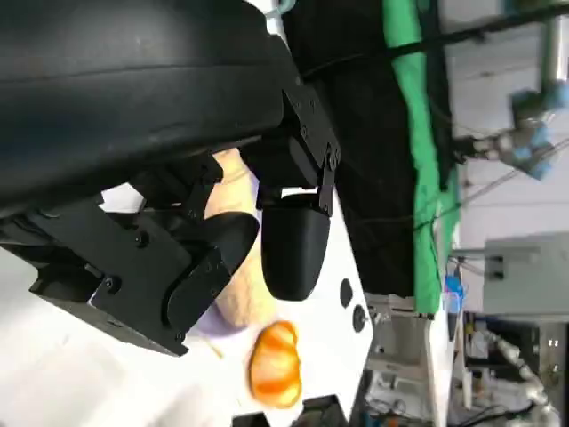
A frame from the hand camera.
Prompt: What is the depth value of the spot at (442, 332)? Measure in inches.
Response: Depth: 44.9 in.

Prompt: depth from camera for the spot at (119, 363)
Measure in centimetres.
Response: Looks like 27.1 cm.

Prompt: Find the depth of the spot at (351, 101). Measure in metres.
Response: 0.819 m or so.

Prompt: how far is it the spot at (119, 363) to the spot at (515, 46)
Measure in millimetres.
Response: About 1708 mm, straight-line.

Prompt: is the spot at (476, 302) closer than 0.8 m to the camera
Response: No

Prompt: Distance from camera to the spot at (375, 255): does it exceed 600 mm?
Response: Yes

